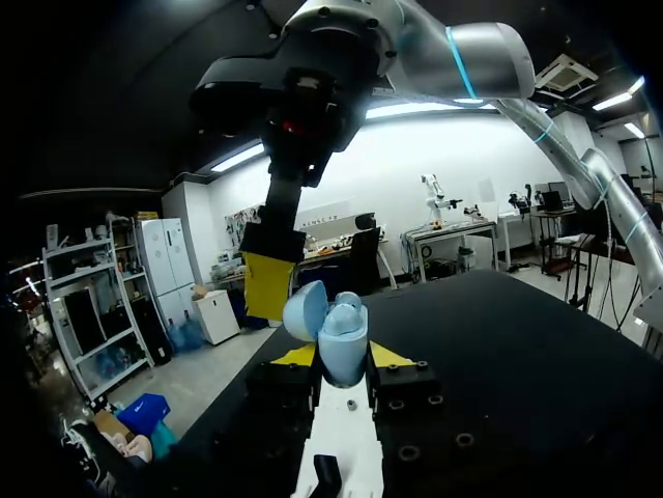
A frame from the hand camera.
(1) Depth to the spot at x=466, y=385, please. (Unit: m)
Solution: The camera is 0.2 metres from the spot at x=466, y=385.
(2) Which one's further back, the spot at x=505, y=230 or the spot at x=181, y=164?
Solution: The spot at x=181, y=164, it's more distant.
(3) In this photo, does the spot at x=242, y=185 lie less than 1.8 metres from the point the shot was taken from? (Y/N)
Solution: N.
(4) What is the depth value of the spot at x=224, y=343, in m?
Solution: It's about 2.3 metres away.
